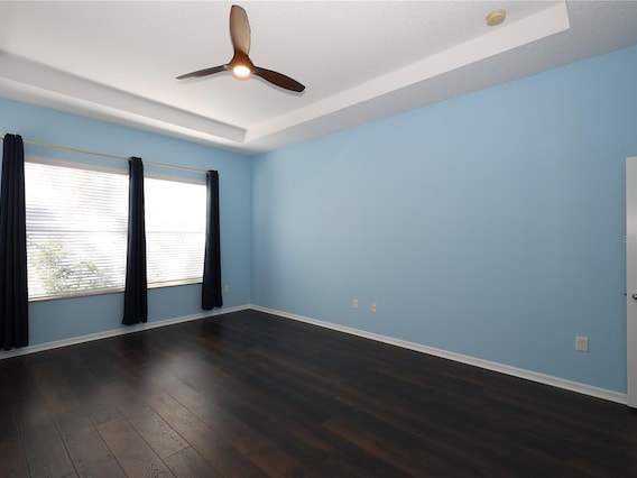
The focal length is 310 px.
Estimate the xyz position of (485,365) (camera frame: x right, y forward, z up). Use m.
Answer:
(1.66, 3.21, -1.26)

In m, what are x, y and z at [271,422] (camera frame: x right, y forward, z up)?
(-0.34, 2.22, -1.31)

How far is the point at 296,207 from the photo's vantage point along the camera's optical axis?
16.6ft

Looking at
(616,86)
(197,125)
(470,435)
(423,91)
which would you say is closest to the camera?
(470,435)

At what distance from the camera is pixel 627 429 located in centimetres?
222

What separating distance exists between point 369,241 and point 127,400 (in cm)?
305

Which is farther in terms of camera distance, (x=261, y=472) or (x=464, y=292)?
(x=464, y=292)

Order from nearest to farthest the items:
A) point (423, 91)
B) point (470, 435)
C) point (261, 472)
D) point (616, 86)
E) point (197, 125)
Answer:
point (261, 472) → point (470, 435) → point (616, 86) → point (423, 91) → point (197, 125)

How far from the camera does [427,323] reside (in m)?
3.62

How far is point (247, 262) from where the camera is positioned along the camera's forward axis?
224 inches

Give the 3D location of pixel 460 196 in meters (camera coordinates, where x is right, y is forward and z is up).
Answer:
(1.50, 3.41, 0.45)

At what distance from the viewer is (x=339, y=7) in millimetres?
2305

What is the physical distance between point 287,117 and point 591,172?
3.36 m

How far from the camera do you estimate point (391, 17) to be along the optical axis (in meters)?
2.43

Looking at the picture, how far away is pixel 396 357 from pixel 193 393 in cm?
211

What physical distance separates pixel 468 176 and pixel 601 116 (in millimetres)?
1074

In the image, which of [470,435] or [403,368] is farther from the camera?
[403,368]

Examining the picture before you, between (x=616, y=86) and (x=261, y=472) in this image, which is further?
(x=616, y=86)

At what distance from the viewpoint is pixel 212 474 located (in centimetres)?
171

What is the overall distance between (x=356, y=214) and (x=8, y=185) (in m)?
3.95

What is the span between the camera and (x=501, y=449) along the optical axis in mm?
1985

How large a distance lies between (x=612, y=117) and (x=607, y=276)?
1.29 m

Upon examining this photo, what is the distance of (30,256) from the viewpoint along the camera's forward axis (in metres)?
3.36
